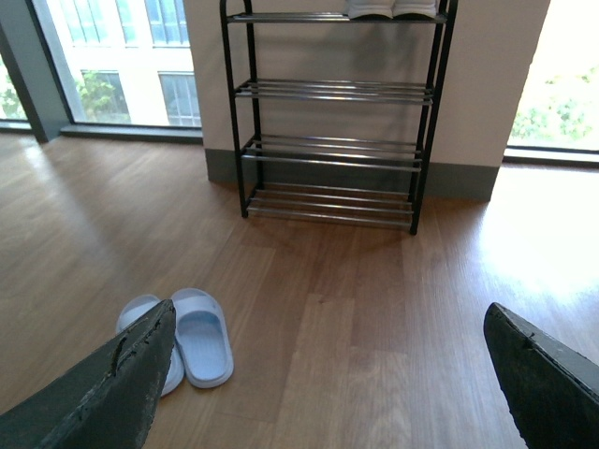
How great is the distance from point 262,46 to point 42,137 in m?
1.314

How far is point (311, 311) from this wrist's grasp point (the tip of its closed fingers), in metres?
0.715

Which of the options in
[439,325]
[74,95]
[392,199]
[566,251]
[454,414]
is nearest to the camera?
[454,414]

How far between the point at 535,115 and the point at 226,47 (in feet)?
3.972

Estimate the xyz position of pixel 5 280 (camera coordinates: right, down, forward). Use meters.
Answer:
(-0.730, 0.127, 0.915)

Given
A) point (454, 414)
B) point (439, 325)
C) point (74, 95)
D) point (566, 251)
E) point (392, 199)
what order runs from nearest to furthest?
point (454, 414) → point (439, 325) → point (566, 251) → point (392, 199) → point (74, 95)

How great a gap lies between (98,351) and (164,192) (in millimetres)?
1302

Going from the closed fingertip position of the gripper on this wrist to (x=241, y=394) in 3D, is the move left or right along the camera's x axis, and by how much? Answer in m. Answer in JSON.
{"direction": "left", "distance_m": 0.111}

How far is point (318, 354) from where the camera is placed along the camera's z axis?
0.709 meters

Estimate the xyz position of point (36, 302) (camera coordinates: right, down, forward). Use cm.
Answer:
(-60.2, 16.9, 84.6)

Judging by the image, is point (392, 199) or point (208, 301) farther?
point (392, 199)

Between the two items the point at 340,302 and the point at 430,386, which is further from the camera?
the point at 340,302

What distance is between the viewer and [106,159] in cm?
155.7

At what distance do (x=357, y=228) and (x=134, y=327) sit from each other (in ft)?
3.315

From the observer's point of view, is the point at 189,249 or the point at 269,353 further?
the point at 189,249

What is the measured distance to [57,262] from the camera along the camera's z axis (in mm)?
964

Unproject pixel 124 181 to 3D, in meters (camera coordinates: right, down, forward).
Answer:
(-0.647, -0.178, 1.373)

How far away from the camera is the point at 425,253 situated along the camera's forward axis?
3.147ft

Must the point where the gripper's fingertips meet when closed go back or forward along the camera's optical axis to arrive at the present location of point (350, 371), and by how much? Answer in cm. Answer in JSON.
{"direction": "forward", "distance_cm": 57.7}

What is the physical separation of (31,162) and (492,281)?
1.767m

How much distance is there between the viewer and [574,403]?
0.071 metres

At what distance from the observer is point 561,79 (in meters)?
1.350

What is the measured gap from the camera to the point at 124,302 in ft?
2.735

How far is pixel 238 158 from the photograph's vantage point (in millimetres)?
1093

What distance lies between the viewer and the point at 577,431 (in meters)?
0.070

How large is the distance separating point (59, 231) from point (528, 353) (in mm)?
1262

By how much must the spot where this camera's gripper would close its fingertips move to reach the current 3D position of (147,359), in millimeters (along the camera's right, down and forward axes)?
(-41, 6, -19)
